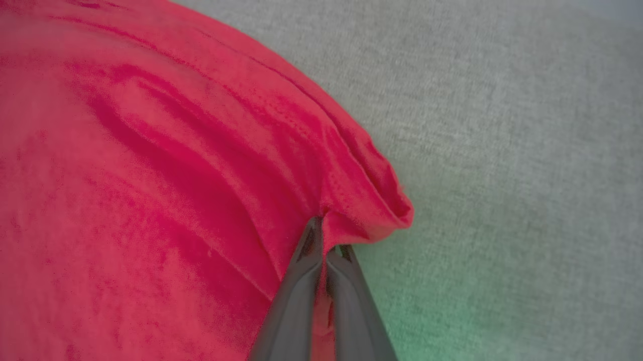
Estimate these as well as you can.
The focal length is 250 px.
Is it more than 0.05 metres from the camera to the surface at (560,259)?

Yes.

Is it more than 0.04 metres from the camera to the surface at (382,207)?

Yes.

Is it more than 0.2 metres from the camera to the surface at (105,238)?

No.

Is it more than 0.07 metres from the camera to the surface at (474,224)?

Yes.

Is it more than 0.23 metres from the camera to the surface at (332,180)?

No.

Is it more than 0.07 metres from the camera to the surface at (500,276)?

Yes.

